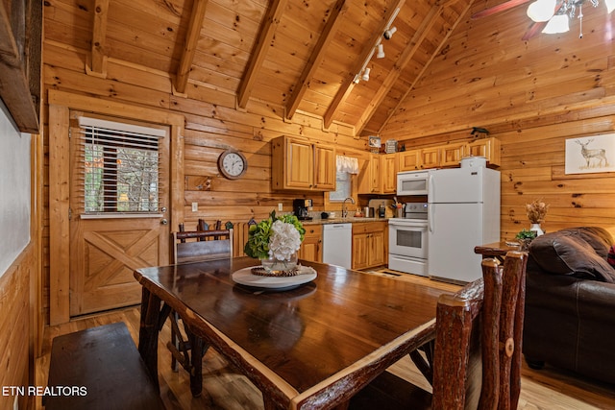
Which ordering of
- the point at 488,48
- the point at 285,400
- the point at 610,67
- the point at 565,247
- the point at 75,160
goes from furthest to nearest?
the point at 488,48 → the point at 610,67 → the point at 75,160 → the point at 565,247 → the point at 285,400

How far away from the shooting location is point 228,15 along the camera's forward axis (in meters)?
3.37

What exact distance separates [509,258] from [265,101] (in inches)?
165

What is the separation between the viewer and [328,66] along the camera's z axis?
4.49 meters

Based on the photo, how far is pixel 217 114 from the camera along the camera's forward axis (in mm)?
3904

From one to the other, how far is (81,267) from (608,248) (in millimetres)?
5086

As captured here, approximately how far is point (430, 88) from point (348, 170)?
2.03 m

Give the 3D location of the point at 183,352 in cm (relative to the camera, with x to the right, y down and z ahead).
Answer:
(-81, 96, 195)

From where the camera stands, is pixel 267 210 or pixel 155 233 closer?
pixel 155 233

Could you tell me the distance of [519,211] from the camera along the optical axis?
425 cm

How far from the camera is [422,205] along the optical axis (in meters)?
4.92

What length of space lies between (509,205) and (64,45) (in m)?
5.68

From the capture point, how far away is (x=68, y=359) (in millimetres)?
1288

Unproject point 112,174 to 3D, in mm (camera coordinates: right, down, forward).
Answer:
(-2024, -320, 3127)

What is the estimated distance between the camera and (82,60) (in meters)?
3.00

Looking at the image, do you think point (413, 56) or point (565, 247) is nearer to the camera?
point (565, 247)

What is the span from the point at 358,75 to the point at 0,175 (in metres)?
4.31

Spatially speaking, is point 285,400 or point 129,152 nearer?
point 285,400

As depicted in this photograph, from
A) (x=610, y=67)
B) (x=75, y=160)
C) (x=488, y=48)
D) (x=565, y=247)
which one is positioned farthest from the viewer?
(x=488, y=48)

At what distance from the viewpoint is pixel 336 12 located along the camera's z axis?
3.75 m

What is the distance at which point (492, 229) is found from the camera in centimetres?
420

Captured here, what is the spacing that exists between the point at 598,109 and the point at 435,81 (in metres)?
2.28

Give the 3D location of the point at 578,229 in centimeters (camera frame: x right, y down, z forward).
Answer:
(250, 23, 277)
